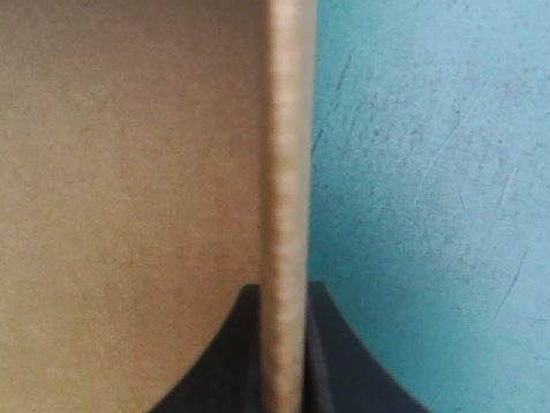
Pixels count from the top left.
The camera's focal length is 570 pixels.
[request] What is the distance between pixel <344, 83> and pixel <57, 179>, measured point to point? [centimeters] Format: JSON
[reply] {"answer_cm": 24.9}
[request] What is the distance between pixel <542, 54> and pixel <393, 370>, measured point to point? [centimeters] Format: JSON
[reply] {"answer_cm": 21.7}
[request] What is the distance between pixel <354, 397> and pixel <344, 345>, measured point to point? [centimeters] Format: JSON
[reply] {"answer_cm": 1.5}
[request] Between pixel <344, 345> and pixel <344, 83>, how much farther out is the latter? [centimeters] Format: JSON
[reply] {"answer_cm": 29.0}
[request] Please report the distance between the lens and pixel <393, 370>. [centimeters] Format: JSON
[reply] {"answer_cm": 35.1}
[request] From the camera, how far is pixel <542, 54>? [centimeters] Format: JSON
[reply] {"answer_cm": 35.5}
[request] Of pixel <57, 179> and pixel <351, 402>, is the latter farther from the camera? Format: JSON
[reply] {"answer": false}
